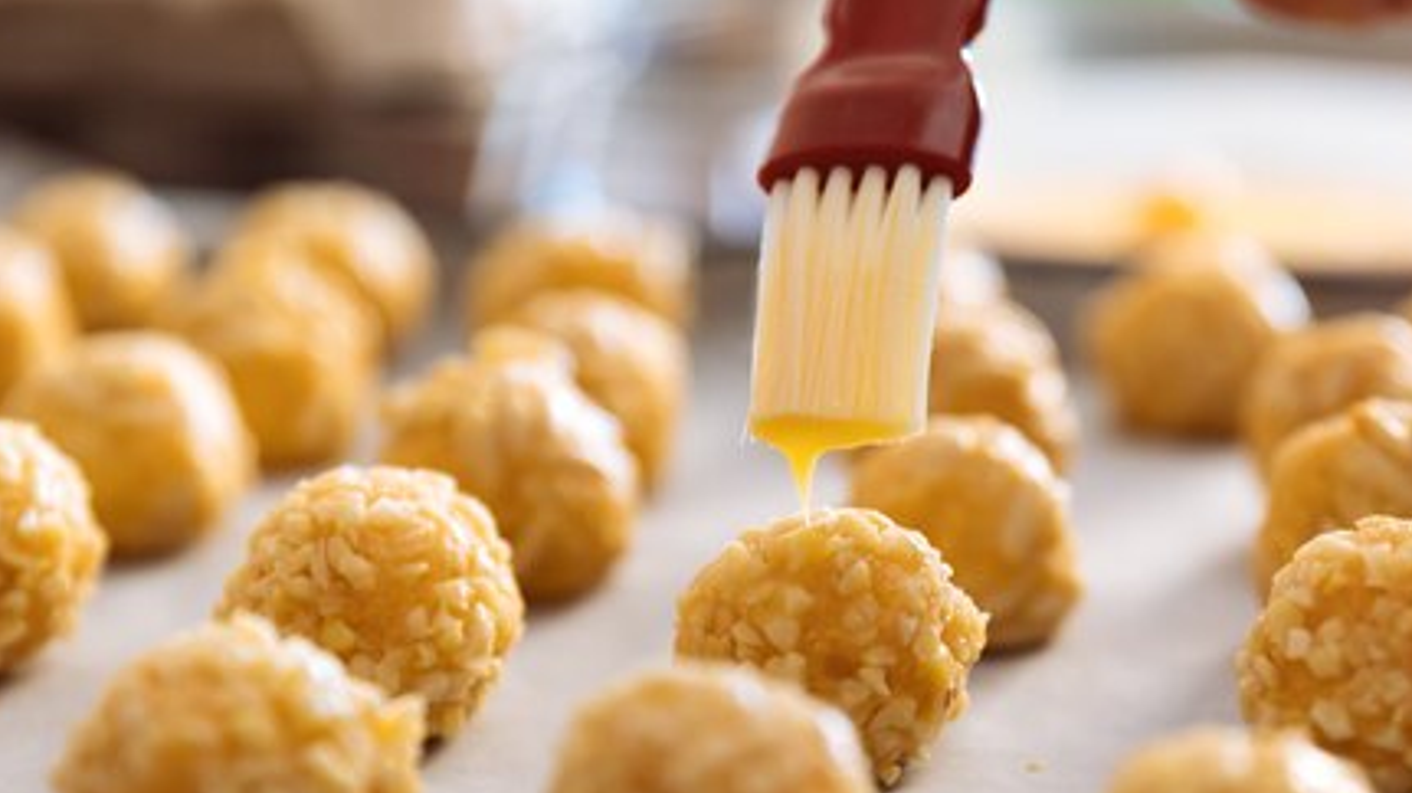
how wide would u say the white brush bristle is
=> Approximately 1.9 centimeters.
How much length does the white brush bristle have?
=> Approximately 3.0 centimeters.
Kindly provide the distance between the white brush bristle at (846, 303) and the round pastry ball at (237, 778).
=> Approximately 8.3 centimeters.
